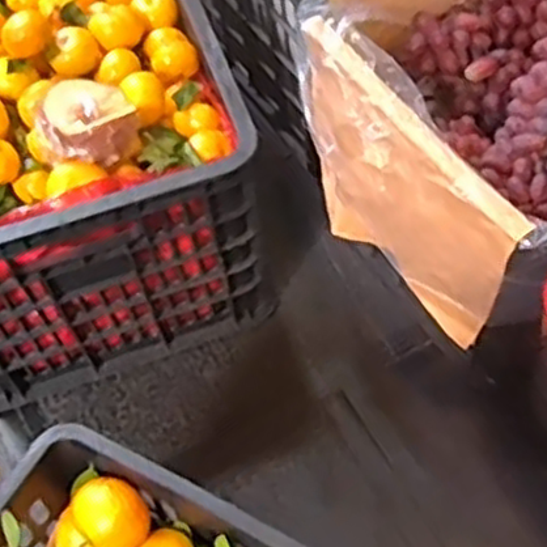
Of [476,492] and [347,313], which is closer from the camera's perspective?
[476,492]

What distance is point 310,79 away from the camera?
0.789 m

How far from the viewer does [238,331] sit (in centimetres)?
93.7

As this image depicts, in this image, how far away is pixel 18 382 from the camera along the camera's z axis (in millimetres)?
900

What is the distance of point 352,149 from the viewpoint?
0.768 m

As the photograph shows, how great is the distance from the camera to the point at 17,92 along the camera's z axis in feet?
2.669

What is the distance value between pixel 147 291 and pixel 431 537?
0.346 m

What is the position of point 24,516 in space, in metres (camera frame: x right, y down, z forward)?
(-0.172, 0.167, 0.624)

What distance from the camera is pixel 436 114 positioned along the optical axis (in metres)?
0.888

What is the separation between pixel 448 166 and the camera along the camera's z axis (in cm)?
67.5

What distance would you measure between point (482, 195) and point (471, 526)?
322mm

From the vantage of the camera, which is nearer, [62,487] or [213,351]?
[62,487]

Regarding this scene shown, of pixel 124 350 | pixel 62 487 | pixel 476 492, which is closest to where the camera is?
pixel 62 487

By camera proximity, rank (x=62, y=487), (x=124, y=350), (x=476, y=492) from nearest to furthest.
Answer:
(x=62, y=487) → (x=476, y=492) → (x=124, y=350)

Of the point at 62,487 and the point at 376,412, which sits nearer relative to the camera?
the point at 62,487

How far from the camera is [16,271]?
756mm

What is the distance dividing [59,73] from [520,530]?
59.2cm

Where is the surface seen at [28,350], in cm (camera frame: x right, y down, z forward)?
(-23.6, 7.3, 86.2)

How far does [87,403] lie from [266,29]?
1.462ft

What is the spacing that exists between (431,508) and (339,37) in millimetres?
434

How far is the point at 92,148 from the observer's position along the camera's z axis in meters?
0.720

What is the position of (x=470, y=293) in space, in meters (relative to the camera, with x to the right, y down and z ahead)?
(0.162, 0.016, 0.724)

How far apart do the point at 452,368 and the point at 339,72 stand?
33.4 cm
